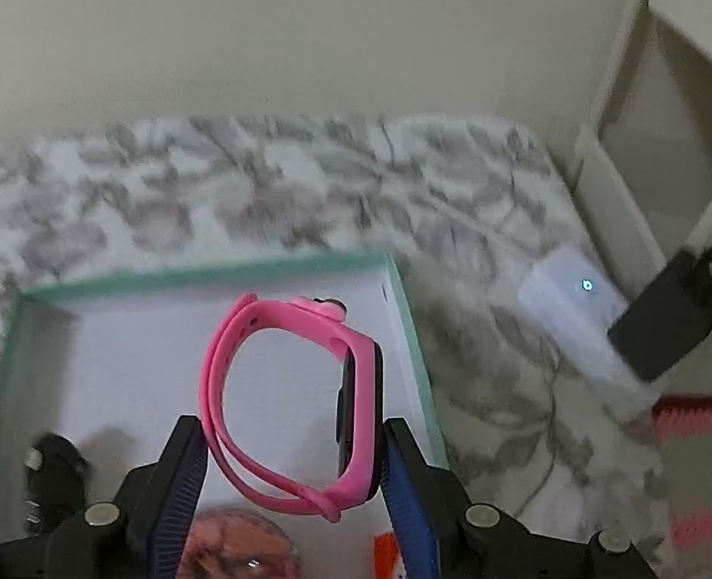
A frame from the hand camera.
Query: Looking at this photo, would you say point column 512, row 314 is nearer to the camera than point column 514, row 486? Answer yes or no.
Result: No.
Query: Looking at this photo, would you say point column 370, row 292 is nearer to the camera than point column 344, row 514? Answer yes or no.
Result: No.
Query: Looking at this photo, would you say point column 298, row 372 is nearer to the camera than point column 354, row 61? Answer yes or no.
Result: Yes.
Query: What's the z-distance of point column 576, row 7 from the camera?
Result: Roughly 34 cm.
